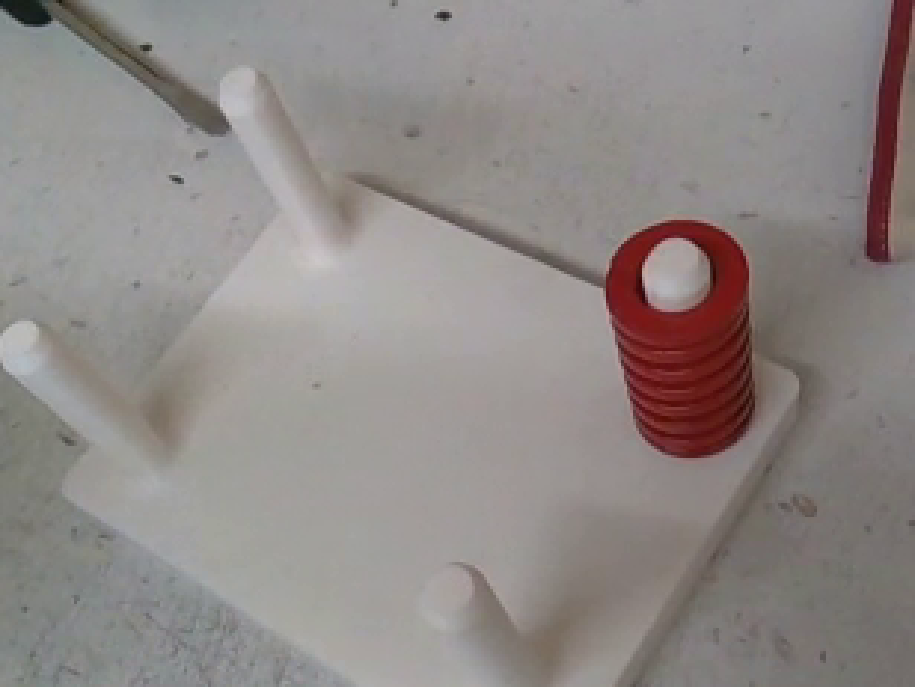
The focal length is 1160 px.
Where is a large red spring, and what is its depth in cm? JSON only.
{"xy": [675, 278], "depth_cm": 23.1}
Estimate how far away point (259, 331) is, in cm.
31.8
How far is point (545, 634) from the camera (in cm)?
26.6
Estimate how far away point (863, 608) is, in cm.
26.9
